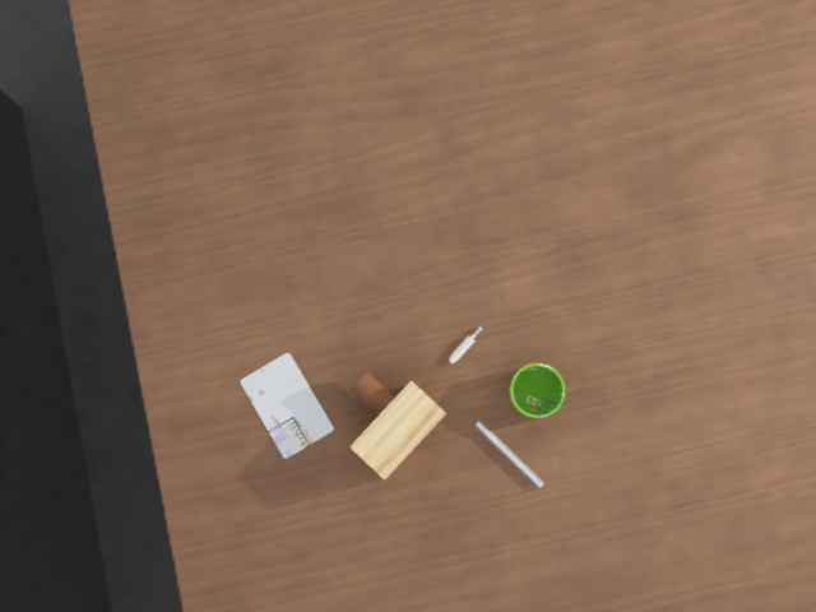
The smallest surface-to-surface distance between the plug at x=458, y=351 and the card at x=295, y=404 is 125 mm.
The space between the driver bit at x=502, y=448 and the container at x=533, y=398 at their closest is 31 mm.
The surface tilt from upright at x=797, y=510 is 90 deg.
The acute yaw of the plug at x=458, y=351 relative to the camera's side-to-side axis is 48 deg.
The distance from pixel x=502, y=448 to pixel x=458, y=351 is 99 mm.
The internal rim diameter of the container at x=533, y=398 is 45 mm.
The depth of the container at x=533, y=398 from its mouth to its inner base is 28 mm.
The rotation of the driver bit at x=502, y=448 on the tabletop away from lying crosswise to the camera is 44 deg.
